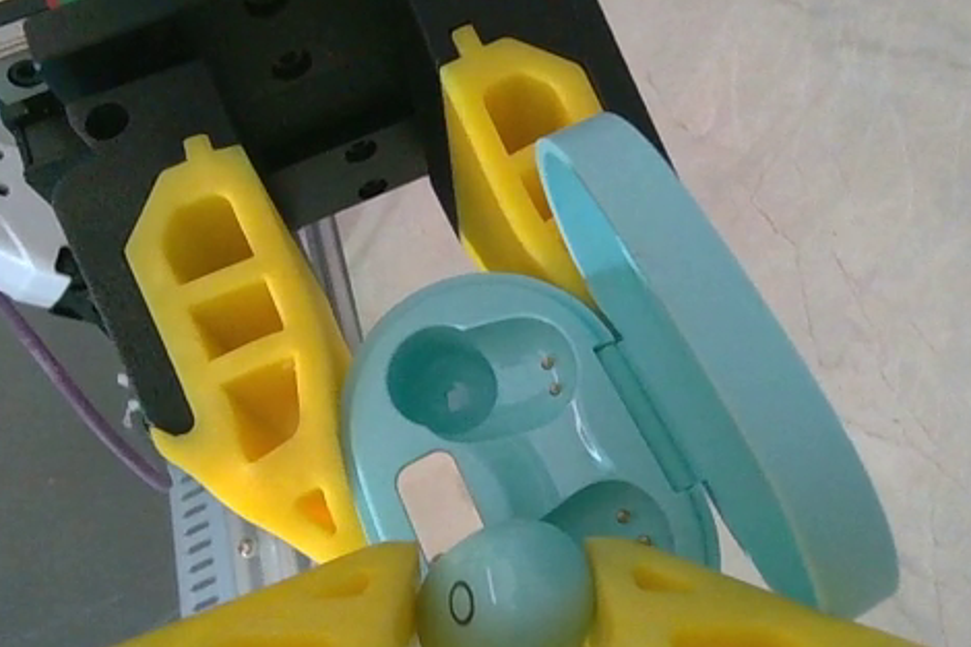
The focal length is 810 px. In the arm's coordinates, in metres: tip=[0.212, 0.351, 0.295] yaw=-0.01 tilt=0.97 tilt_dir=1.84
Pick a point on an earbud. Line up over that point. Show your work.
Earbud: pixel (505, 606)
Going straight down, the gripper lands at: (501, 584)
Offset right in the picture ~ 0.005 m
Offset up in the picture ~ -0.003 m
Picture right, in the arm's axes = (cos(yaw), sin(yaw)) = (cos(-0.01), sin(-0.01)) = (1.000, -0.010)
Picture up, in the arm's axes = (-sin(yaw), cos(yaw)) = (0.010, 1.000)
Move = offset right * picture right + offset up * picture up = 0.005 * (1.000, -0.010) + (-0.003) * (0.010, 1.000) = (0.005, -0.003) m
Target = tip + move = (0.212, 0.351) + (0.005, -0.003) = (0.217, 0.348) m
Distance to move = sqrt(0.005**2 + (-0.003)**2) = 0.006 m
Lined up already (within 0.02 m)? 0.006 < 0.02, so yes
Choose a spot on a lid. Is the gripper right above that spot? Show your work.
Lid: pixel (602, 162)
Going straight down, the gripper lands at: (501, 584)
Offset right in the picture ~ 0.019 m
Offset up in the picture ~ 0.043 m
Picture right, in the arm's axes = (cos(yaw), sin(yaw)) = (cos(-0.01), sin(-0.01)) = (1.000, -0.010)
Picture up, in the arm's axes = (-sin(yaw), cos(yaw)) = (0.010, 1.000)
Move = offset right * picture right + offset up * picture up = 0.019 * (1.000, -0.010) + 0.043 * (0.010, 1.000) = (0.019, 0.043) m
Target = tip + move = (0.212, 0.351) + (0.019, 0.043) = (0.231, 0.394) m
Distance to move = sqrt(0.019**2 + 0.043**2) = 0.047 m
Lined up (within 0.02 m)? 0.047 >= 0.02, so no
